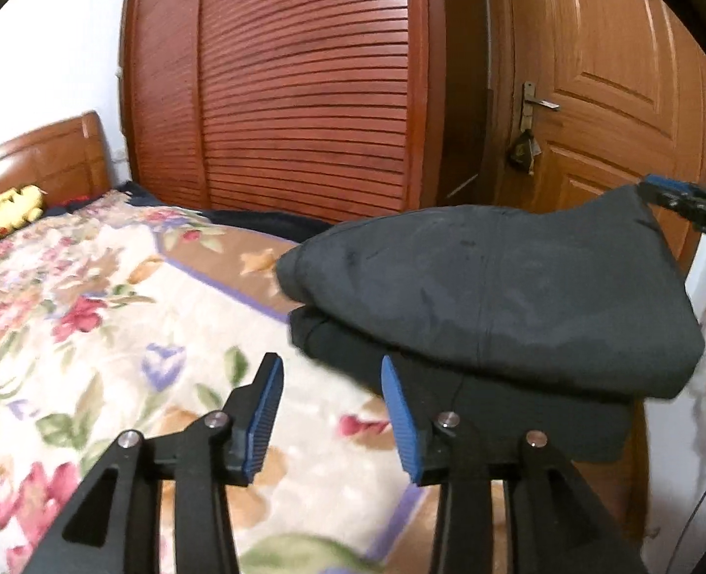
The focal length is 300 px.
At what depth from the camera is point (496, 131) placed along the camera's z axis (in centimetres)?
79.8

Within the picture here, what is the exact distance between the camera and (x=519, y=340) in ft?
0.605

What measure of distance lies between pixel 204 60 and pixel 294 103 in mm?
401

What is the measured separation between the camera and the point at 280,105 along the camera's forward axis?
1.893 feet

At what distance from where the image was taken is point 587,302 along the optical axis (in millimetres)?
170

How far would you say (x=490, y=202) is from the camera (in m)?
0.916

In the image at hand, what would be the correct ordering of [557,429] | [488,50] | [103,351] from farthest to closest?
[488,50]
[103,351]
[557,429]

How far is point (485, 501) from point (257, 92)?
2.582 feet

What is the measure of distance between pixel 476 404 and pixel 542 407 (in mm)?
54

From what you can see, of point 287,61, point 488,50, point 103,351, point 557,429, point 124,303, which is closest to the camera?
point 557,429

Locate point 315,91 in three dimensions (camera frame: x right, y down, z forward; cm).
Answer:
(-7.1, -39.8, 52.1)

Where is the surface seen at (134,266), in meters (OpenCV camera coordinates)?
(-0.458, -0.042, 0.516)

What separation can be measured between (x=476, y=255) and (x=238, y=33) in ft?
2.563

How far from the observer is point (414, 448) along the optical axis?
70mm

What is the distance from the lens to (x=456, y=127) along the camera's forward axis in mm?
526

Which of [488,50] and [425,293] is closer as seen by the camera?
[425,293]

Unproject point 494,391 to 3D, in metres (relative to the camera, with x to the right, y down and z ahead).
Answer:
(0.109, 0.079, 0.204)

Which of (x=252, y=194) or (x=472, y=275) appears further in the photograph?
(x=252, y=194)

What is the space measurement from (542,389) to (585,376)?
37 mm

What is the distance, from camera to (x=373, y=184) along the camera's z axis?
0.565 metres

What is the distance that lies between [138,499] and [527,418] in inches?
9.19

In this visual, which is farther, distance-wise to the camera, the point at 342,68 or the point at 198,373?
the point at 342,68

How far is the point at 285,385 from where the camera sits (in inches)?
13.10
